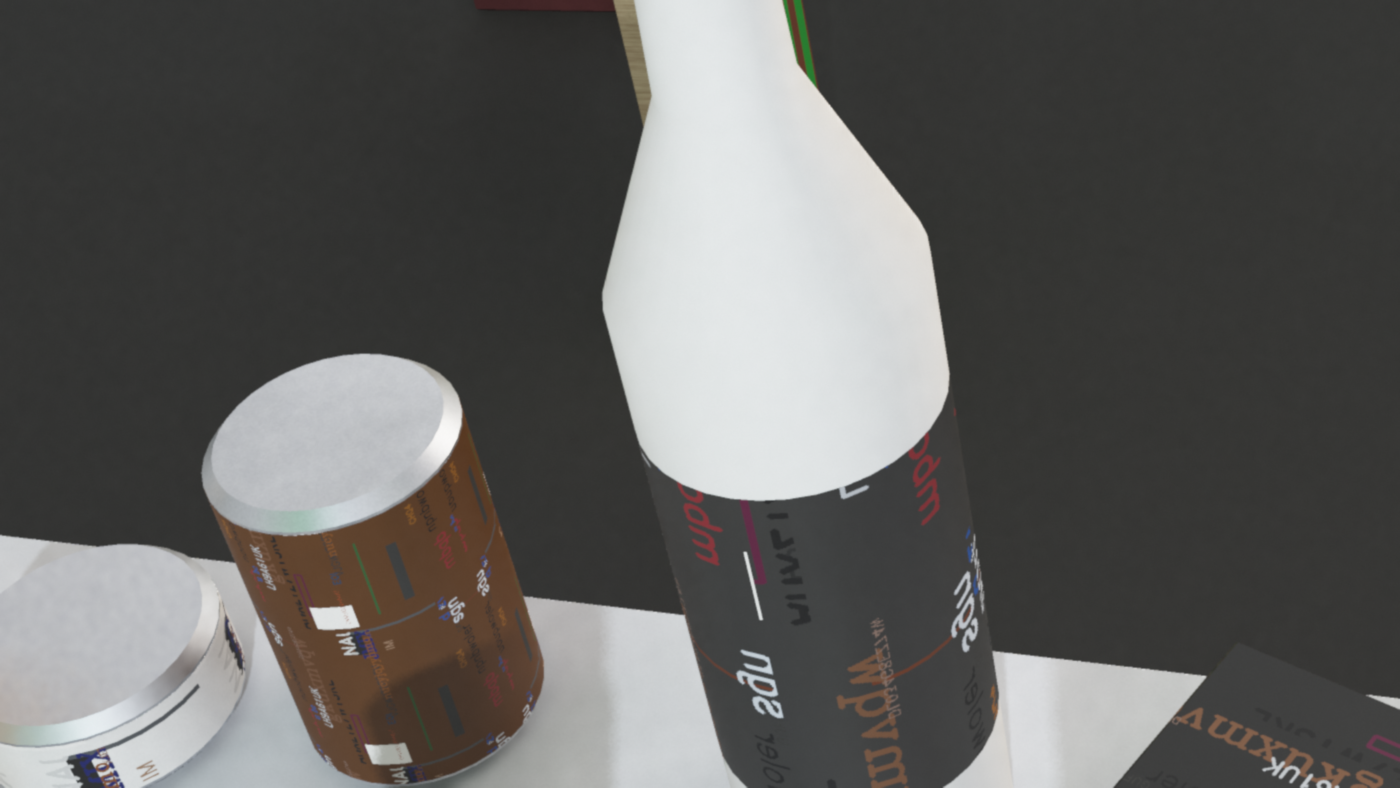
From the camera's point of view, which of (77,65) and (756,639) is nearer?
(756,639)

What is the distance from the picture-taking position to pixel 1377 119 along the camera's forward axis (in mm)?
2219

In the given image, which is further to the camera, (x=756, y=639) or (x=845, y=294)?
(x=756, y=639)

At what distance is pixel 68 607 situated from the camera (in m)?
0.730

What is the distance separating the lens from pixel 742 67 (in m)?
0.488

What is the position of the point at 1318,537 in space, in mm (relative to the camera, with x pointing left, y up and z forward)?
(-475, -110, 1813)

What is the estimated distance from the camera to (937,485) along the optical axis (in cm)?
55.2

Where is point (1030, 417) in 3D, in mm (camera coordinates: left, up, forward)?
(-278, -20, 1983)

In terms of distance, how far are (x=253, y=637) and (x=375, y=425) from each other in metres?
0.139

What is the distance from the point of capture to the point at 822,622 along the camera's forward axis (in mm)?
557

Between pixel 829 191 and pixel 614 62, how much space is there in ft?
6.837

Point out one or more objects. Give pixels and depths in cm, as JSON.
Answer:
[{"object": "can", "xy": [377, 567], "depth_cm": 63.5}]

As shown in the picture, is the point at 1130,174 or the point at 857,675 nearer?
the point at 857,675

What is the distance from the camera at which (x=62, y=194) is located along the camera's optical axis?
256.4 cm

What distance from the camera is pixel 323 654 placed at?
656 millimetres

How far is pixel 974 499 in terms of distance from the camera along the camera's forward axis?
1918mm

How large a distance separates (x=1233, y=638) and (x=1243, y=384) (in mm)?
293

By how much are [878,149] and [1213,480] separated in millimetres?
597
